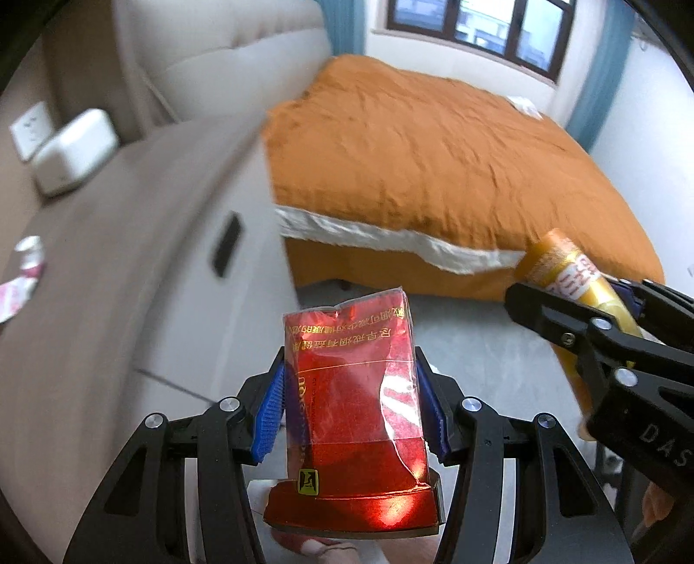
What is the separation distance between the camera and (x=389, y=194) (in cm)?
62.0

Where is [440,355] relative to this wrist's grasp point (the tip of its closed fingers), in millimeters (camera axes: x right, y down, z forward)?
(349, 203, 804)

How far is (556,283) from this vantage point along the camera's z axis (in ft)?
0.27

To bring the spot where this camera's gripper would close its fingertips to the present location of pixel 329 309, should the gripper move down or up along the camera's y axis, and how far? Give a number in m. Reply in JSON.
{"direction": "up", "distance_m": 0.027}

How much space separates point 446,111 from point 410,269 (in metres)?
0.86

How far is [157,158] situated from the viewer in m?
0.23

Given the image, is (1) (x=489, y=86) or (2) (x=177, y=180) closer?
(2) (x=177, y=180)

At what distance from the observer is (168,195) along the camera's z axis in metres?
0.19

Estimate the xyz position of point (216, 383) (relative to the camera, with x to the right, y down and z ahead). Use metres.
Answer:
(-0.151, 0.107, 0.271)

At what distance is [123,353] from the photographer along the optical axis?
11.4 cm

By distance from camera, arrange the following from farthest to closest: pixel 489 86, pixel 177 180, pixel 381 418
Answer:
pixel 489 86
pixel 177 180
pixel 381 418

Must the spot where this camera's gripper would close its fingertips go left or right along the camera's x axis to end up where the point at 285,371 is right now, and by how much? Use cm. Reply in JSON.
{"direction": "left", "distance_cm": 2.3}

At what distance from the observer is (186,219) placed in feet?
0.56

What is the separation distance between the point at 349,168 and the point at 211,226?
1.665 feet

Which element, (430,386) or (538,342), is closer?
(430,386)

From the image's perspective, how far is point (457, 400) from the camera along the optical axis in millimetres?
78

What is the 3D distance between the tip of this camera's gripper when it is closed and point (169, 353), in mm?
152

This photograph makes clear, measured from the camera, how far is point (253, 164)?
0.30 m

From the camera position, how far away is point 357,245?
701mm

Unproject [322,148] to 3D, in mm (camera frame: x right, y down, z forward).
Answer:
(-72, -411, 688)

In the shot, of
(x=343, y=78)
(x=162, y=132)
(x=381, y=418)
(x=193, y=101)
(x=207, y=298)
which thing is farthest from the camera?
(x=343, y=78)

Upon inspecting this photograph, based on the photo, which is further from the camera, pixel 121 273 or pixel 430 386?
pixel 121 273

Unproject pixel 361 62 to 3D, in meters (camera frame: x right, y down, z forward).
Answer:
(0.091, -1.411, 1.194)

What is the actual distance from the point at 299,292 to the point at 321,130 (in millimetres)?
615

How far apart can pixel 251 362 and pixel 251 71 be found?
76.5cm

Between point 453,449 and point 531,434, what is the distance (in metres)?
0.03

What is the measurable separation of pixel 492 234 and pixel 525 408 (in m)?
0.72
